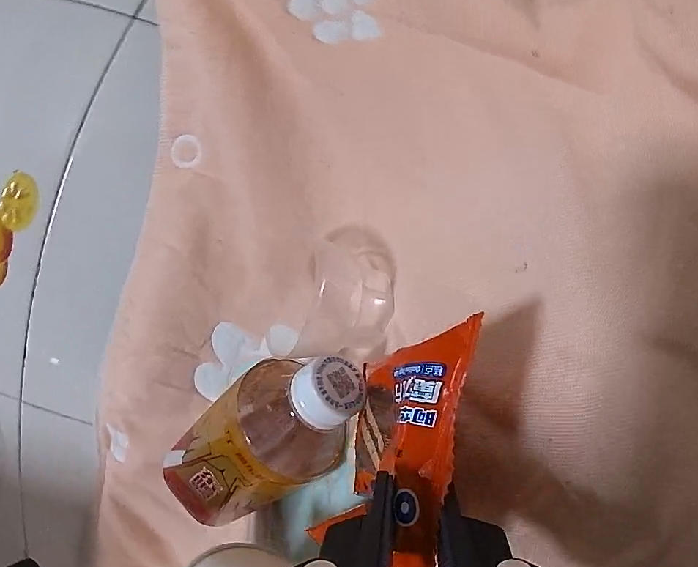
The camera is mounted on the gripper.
Find the depth of the wrapper at pixel (420, 403). Report lengths in inches. No need to be exact.
5
Checking: how far is the spot at (410, 128) from my camera right now, in inches? No need to be exact.
8
how far apart the spot at (410, 128) and the wrapper at pixel (420, 403)
Report lengths in inches. No need to be exact.
5
what is distance of the spot at (428, 469) to the camera
Report lengths in inches. No need to be exact.
4
Need the camera-distance difference: the spot at (271, 480) minus the spot at (645, 49). Report lengths in inches. No need to be exact.
3
quick q: the spot at (485, 515) farther from cam than the spot at (504, 23)?
no
